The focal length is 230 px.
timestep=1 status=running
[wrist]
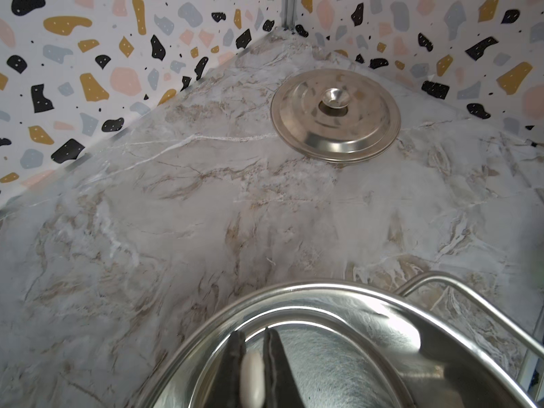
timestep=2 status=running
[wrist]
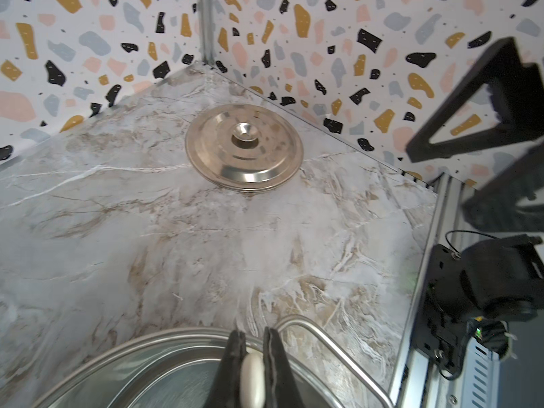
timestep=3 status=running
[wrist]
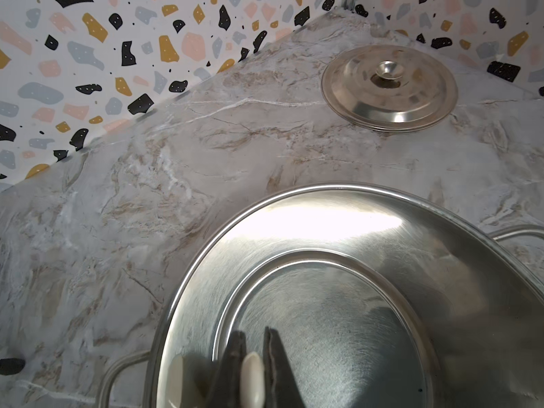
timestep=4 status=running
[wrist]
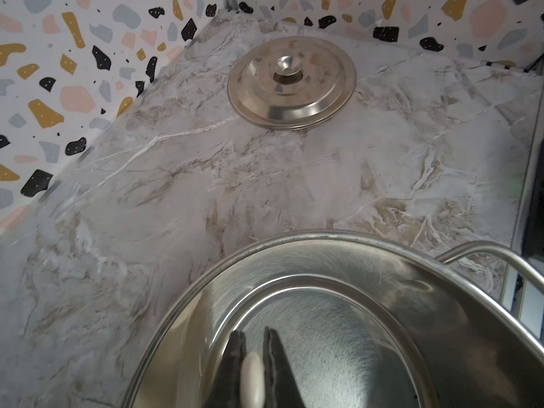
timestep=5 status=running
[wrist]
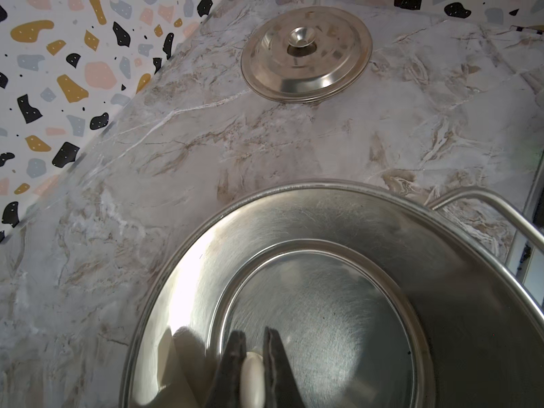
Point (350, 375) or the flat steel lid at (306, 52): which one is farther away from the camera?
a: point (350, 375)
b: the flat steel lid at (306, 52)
b
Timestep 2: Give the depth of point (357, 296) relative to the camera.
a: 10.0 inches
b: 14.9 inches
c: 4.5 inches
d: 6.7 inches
b
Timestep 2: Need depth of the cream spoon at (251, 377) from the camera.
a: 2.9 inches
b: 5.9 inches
a
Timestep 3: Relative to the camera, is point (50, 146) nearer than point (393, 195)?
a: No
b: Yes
a
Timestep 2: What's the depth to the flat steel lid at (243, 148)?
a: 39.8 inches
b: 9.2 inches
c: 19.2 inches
c
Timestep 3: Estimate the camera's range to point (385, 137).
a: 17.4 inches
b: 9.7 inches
a
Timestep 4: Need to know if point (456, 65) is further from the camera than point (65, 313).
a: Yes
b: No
a
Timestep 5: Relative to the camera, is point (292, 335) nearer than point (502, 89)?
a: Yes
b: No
a
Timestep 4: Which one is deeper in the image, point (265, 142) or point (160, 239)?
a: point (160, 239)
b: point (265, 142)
b
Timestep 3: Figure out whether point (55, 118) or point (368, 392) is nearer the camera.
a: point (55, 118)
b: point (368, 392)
b
